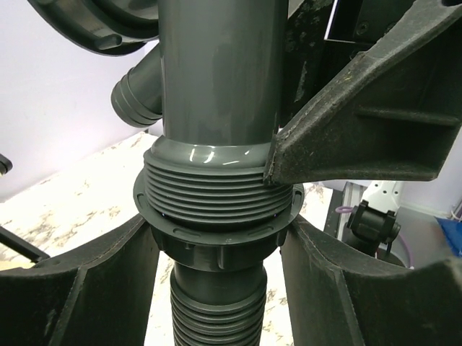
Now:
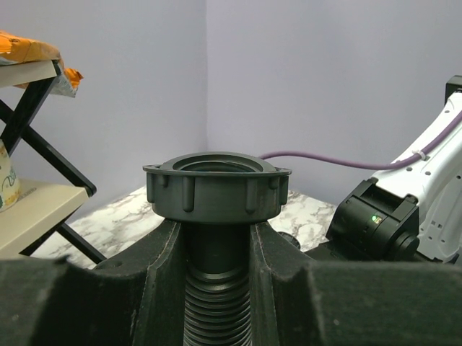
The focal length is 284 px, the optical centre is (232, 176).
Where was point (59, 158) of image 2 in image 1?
out of view
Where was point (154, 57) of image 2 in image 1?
hidden
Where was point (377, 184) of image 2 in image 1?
moved
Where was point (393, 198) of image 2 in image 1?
moved
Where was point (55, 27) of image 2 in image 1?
out of view
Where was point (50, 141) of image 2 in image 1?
out of view
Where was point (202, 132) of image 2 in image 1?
hidden
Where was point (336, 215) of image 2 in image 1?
moved
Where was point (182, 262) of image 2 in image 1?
on the gripper
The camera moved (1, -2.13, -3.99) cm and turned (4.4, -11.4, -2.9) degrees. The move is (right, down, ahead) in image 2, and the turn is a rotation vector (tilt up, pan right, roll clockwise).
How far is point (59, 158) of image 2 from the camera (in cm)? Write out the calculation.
Same point in image 1: out of view, so can't triangulate
Estimated depth ~ 48.2 cm
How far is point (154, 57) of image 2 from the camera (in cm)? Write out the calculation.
Same point in image 1: hidden, so can't triangulate
Estimated depth ~ 82.7 cm
